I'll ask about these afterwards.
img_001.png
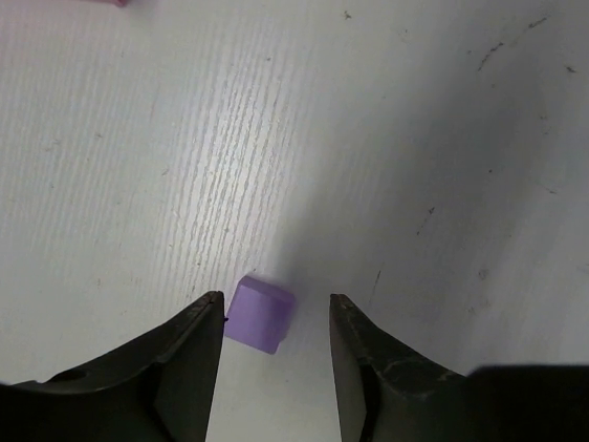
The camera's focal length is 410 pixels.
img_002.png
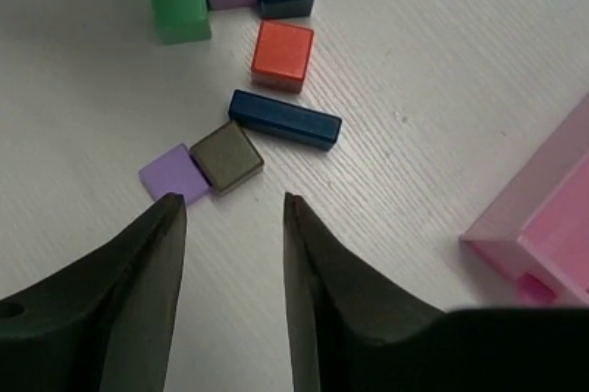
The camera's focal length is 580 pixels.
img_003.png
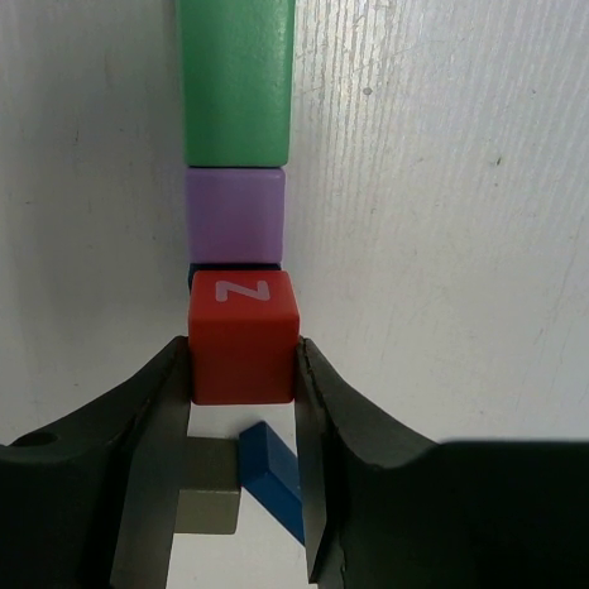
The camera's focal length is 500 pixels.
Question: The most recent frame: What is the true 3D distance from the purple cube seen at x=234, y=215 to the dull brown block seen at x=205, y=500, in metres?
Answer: About 0.125 meters.

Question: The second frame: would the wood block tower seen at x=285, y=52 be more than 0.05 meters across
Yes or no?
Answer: No.

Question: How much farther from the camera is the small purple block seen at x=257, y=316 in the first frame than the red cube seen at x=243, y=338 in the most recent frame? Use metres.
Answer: 0.072 meters.

